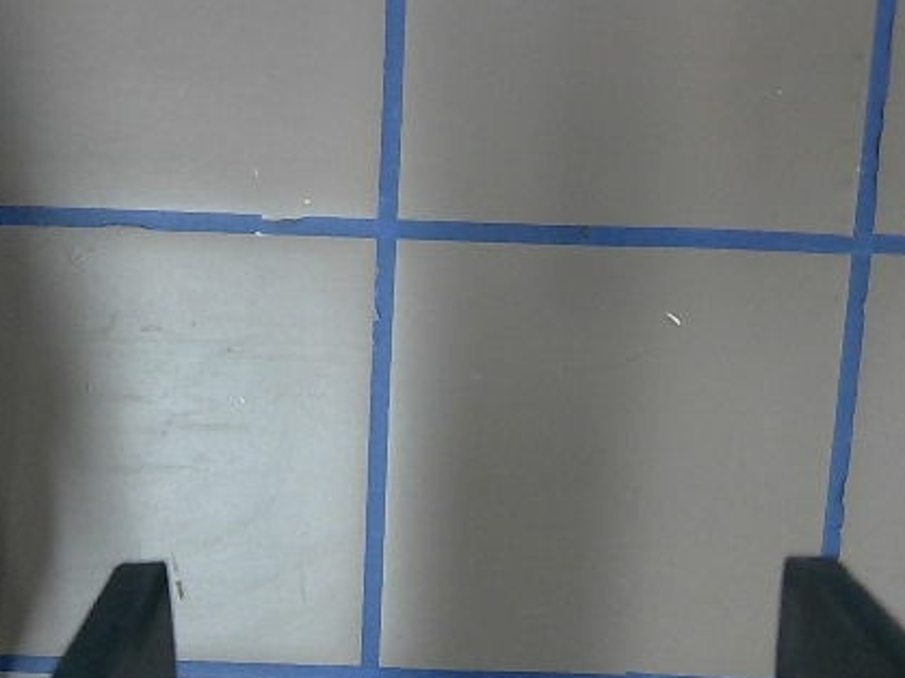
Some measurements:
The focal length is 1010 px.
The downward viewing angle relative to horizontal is 81°.
